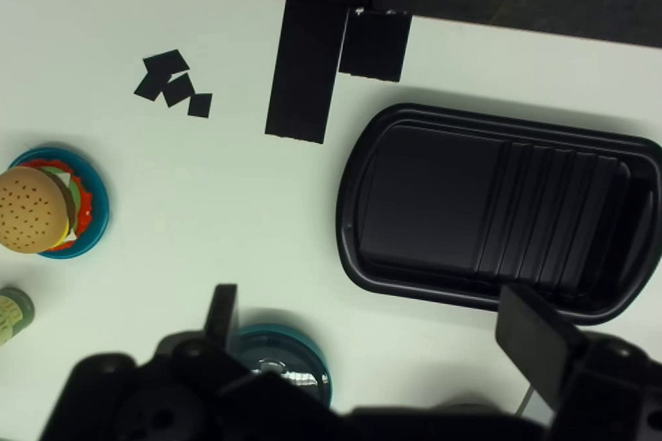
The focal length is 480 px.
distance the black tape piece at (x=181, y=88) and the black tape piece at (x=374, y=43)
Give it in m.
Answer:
0.161 meters
